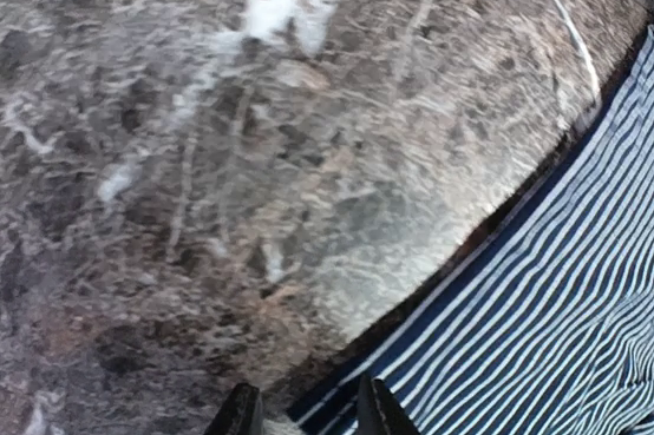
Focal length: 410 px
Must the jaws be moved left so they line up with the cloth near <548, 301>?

no

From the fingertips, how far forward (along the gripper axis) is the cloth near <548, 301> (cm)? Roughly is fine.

3

